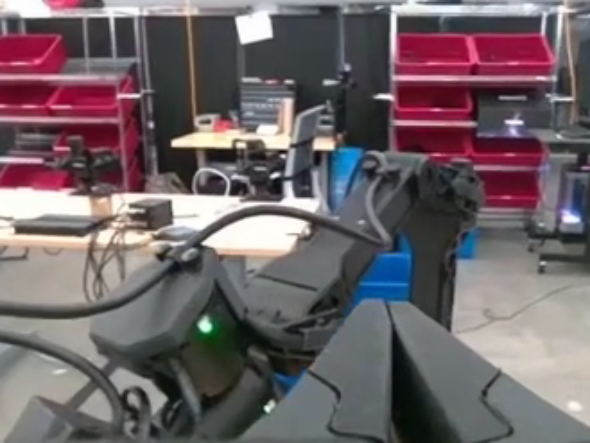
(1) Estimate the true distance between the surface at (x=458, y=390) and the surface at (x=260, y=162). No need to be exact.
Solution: 2.7 metres
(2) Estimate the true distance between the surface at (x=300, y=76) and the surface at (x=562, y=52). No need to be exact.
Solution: 2.1 metres
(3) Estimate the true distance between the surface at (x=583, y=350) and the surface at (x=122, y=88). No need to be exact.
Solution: 3.8 metres
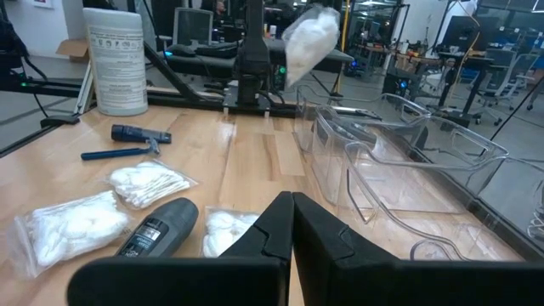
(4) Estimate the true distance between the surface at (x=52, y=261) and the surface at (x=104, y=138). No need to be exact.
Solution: 0.3 metres
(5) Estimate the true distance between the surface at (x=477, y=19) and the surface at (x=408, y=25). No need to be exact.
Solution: 1.1 metres
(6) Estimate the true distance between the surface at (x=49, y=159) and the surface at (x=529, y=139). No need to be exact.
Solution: 5.3 metres
